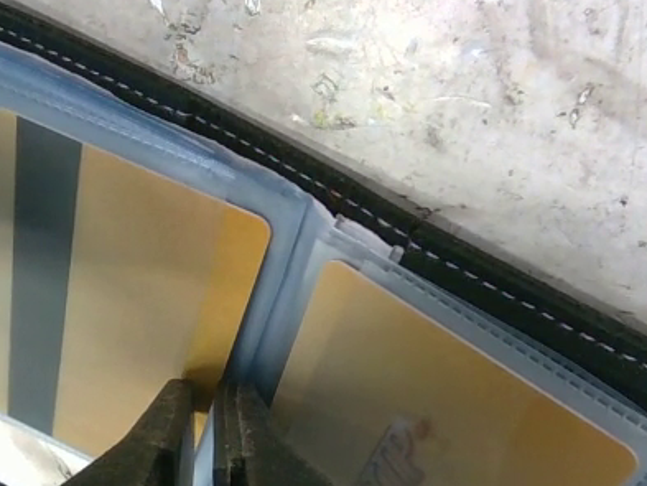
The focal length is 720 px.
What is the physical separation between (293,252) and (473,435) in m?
0.042

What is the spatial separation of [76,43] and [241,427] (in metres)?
0.071

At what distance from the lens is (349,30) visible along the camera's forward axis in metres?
0.106

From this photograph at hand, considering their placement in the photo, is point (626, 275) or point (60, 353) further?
point (60, 353)

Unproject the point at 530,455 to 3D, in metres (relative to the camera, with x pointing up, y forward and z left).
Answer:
(-0.033, 0.114, -0.032)

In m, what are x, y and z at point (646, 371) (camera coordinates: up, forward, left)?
(-0.018, 0.104, -0.045)

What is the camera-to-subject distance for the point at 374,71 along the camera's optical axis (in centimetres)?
10.7

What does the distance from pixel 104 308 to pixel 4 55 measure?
0.168 feet

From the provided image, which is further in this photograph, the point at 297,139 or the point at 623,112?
the point at 297,139

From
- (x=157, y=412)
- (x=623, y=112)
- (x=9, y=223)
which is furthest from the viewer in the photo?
(x=9, y=223)

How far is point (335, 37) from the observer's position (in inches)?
4.23

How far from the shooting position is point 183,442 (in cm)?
11.1

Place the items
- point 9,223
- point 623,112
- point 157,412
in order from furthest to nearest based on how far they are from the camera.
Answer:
point 9,223 > point 157,412 > point 623,112

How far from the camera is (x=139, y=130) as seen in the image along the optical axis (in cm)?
12.1

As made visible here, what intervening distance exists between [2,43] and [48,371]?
7.3cm

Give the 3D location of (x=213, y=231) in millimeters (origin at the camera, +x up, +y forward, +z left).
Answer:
(2, 124, 19)

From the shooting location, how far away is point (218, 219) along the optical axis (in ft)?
0.402

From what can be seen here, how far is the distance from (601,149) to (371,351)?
1.83 inches

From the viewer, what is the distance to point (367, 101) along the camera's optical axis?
11.0cm

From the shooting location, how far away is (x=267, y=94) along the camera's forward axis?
116mm

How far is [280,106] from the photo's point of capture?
0.116m

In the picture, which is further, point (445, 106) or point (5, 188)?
point (5, 188)
